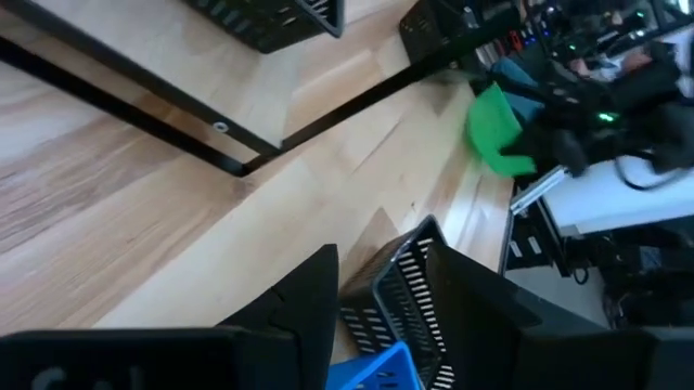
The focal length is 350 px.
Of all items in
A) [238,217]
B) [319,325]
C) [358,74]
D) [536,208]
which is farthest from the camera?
[536,208]

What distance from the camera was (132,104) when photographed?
7.54 inches

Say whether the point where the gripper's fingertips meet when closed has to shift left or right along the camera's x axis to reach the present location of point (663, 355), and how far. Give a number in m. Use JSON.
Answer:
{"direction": "right", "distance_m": 0.022}

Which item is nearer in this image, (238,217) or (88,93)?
(88,93)

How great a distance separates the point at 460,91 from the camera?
623 millimetres

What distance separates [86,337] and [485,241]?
1.761 feet

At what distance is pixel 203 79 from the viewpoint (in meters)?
0.178

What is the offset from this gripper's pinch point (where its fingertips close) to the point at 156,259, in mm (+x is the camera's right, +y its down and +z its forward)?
(-110, 12, 70)

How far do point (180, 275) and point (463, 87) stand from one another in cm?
60.4

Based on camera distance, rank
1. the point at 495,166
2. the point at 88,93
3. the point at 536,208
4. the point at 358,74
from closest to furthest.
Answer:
the point at 88,93, the point at 358,74, the point at 495,166, the point at 536,208

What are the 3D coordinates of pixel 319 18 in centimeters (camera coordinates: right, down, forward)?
(-1.6, -9.5, 18.4)

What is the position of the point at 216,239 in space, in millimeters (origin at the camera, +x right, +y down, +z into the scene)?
(-79, 24, 207)

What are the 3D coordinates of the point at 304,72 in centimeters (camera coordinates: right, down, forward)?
(-4.1, -11.3, 31.2)

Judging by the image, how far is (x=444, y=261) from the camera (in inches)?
3.59

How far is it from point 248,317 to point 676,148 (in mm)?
509

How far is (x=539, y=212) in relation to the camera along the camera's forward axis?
748 mm

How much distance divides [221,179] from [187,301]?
76 mm

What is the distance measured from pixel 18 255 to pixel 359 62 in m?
0.335

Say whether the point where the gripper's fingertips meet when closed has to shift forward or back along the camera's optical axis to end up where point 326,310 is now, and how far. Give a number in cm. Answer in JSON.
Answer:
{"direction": "back", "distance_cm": 2.8}

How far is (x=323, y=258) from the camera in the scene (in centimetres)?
9.3

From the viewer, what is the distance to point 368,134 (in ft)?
1.184

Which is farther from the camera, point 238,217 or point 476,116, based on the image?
point 476,116

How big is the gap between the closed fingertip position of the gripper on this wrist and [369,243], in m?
0.205

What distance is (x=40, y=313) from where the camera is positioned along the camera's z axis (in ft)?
0.464

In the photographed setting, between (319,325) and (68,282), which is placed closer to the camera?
(319,325)

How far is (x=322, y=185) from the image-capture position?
0.289m

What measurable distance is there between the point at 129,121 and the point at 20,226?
7.1cm
